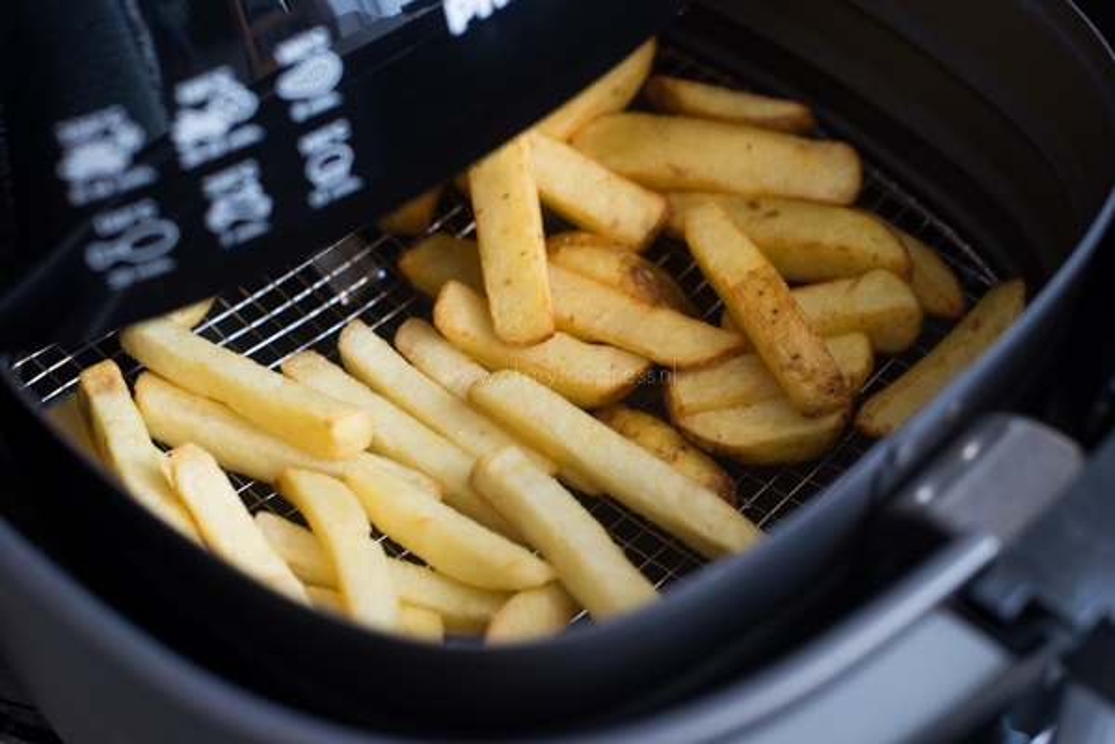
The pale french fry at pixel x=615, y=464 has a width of 0.4in.
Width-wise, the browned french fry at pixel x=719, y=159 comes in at 0.6in.
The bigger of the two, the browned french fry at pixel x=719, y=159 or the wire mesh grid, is the wire mesh grid.
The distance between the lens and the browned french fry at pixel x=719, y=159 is 14.8in.
